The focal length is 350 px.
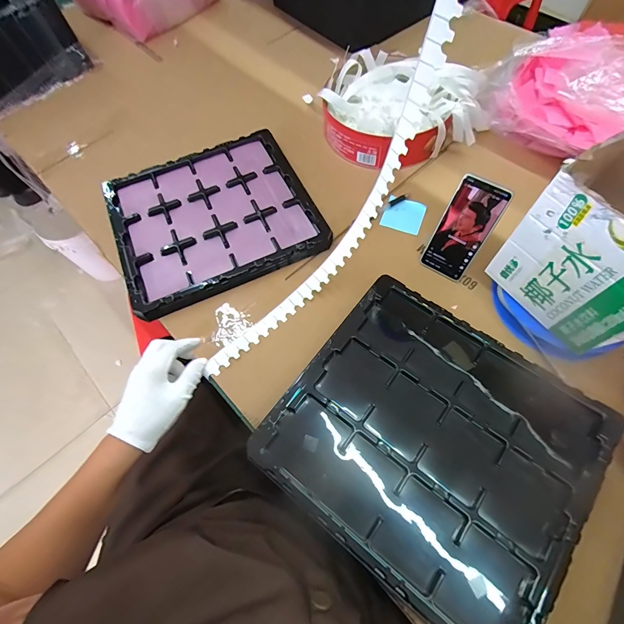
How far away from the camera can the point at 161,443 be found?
0.543 m

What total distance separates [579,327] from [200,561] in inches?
20.96

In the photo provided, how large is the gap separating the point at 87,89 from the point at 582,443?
1.278 meters

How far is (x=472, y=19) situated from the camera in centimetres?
83.4

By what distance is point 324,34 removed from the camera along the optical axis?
128.1 cm

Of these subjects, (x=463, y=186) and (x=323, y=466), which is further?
(x=463, y=186)

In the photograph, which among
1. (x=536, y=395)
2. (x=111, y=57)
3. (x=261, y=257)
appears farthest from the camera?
(x=111, y=57)

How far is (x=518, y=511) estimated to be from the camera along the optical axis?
415mm

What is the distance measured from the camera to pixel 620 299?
0.409 m

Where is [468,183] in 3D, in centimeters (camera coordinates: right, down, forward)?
(24.1, -19.9, 53.4)

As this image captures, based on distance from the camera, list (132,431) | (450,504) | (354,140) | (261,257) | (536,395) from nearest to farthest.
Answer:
(132,431) → (450,504) → (536,395) → (261,257) → (354,140)

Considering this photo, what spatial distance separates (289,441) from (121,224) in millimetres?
520

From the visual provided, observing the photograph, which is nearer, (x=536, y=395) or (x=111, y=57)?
(x=536, y=395)

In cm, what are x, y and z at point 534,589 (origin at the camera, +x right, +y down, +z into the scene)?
(24.2, 30.3, 37.7)

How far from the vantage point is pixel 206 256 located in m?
0.638

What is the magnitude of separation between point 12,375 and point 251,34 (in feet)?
5.200

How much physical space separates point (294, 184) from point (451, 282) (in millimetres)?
360

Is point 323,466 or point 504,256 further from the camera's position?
point 504,256

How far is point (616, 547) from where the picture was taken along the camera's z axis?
439 mm

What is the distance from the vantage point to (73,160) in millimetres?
809

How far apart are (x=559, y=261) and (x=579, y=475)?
26.6cm

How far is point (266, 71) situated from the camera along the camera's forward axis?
4.236 feet

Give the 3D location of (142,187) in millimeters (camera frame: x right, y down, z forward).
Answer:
(-347, -256, 711)
